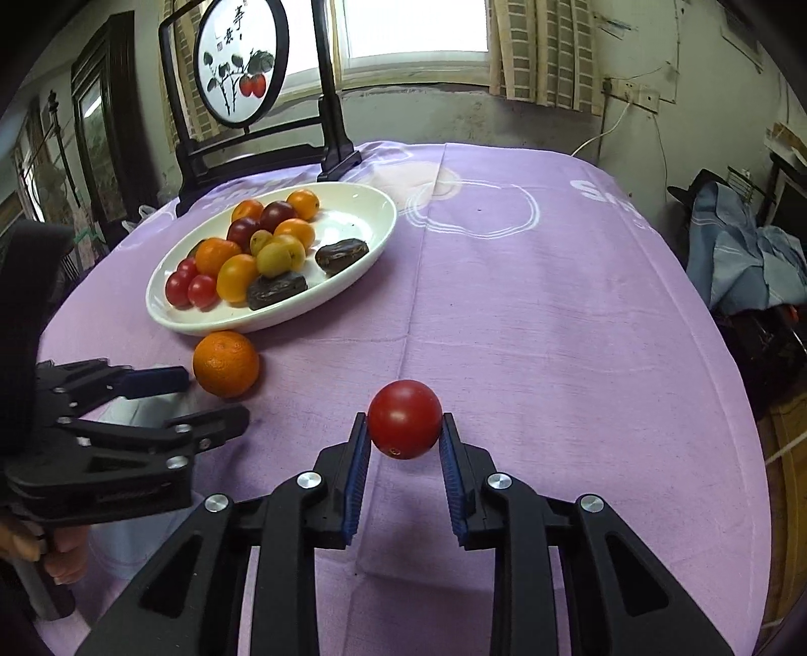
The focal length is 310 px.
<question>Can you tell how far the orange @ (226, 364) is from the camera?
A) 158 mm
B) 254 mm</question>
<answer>A</answer>
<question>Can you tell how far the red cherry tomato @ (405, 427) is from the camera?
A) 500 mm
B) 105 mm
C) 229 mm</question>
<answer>B</answer>
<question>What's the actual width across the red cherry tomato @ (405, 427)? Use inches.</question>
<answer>1.1 in</answer>
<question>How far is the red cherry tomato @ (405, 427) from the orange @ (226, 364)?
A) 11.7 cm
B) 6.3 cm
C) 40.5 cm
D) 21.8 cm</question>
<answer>A</answer>
